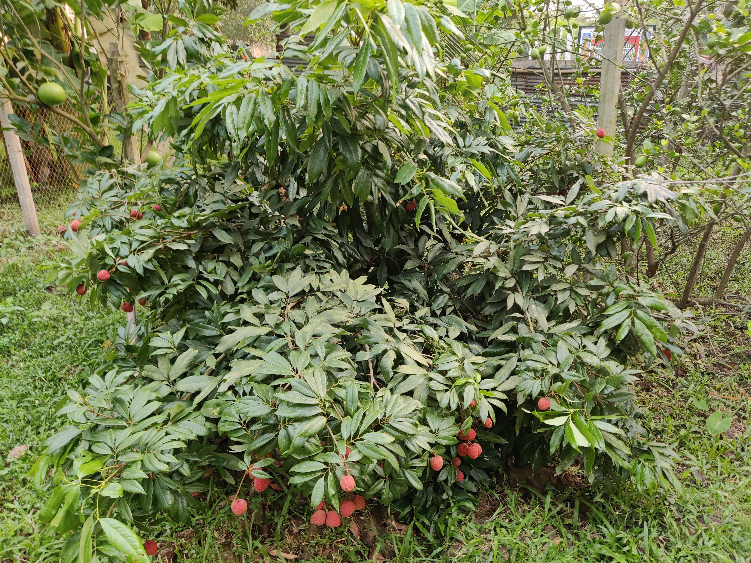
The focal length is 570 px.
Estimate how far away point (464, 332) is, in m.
1.98
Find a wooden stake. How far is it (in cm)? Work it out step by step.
Position in the image: (610, 82)
Opposite edges: (604, 154), (616, 16)
Apparent size = sqrt((616 - 604)^2 + (154 - 16)^2) = 139 px
Actual size: about 54.7 cm
Distance = focal length * actual size / apparent size = 570 * 54.7 / 139 = 224.3 cm
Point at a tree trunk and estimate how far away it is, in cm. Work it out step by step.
Position in the image: (696, 266)
Opposite edges: (681, 308), (713, 220)
Apparent size = sqrt((713 - 681)^2 + (308 - 220)^2) = 94 px
Actual size: about 43.1 cm
Distance = focal length * actual size / apparent size = 570 * 43.1 / 94 = 261.4 cm
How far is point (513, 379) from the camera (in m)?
1.75
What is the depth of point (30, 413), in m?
2.44
